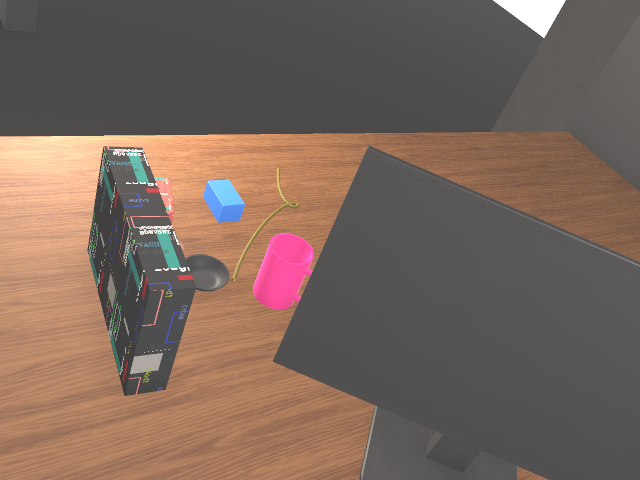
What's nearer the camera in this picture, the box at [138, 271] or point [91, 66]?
the box at [138, 271]
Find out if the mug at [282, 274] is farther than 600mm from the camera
yes
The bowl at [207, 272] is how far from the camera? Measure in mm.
around 1037mm
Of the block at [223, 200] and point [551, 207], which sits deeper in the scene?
point [551, 207]
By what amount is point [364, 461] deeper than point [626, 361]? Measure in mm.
around 142mm
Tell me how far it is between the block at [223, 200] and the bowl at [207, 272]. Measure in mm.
around 153mm
